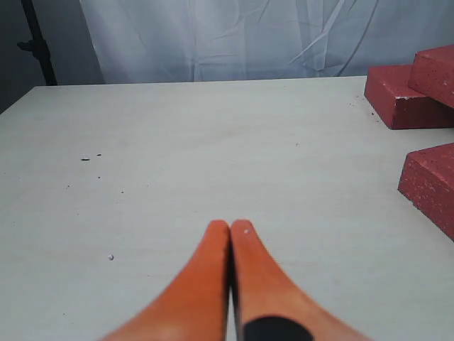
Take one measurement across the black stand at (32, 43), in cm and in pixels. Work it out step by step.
True size ≈ 5.0 cm
Edges: (20, 48), (45, 40)
Size in pixels = √((45 - 20)² + (48 - 40)²) = 26 px
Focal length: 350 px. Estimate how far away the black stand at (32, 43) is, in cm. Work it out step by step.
Distance from the camera = focal length × true size / size in pixels = 350 × 5.0 / 26 = 67.3 cm
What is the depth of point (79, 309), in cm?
28.5
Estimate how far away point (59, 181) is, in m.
0.430
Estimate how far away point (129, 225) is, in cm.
36.2
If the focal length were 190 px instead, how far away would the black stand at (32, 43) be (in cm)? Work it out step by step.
Distance from the camera = focal length × true size / size in pixels = 190 × 5.0 / 26 = 36.5 cm
